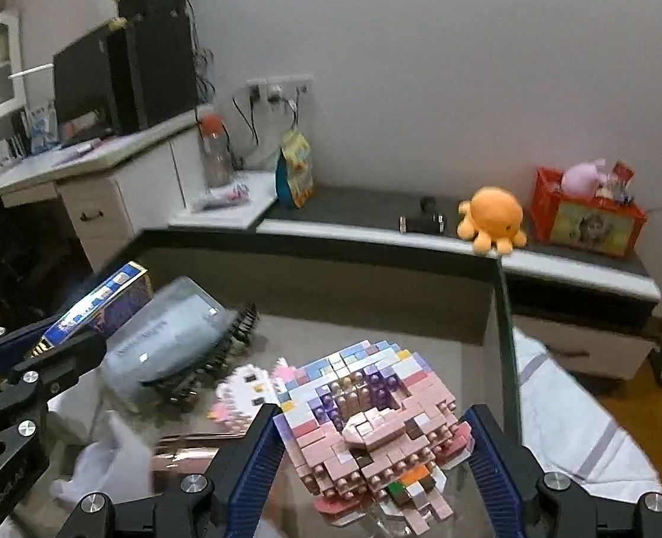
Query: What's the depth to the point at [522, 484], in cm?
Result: 6.2 centimetres.
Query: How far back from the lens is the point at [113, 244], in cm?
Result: 97.8 centimetres.
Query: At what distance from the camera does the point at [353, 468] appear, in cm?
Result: 8.1 centimetres.
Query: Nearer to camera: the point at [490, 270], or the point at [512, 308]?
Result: The point at [490, 270].
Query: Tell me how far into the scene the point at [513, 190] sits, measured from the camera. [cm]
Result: 107.4 centimetres.
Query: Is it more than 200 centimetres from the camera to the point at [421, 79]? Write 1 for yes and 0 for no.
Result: 0
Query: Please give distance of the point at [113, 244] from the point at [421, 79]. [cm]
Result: 104.1 centimetres.
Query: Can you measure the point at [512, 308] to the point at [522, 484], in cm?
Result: 92.9 centimetres.
